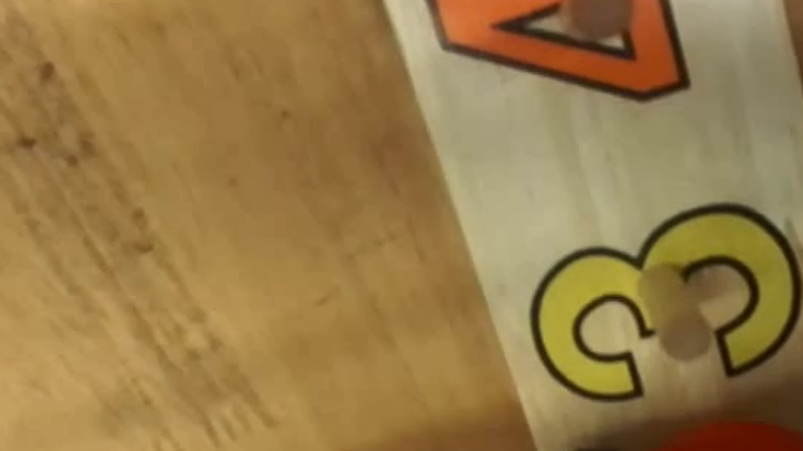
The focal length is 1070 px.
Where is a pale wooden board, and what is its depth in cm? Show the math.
Position in the image: (573, 163)
Endpoints: (446, 177), (802, 94)
Size in the image = √((802 - 446)² + (177 - 94)²) = 366 px
True size ≈ 5.6 cm
Depth = focal length · true size / size in the image = 1070 · 5.6 / 366 = 16.4 cm
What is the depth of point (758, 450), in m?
0.162
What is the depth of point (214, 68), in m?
0.165
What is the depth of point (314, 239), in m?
0.174
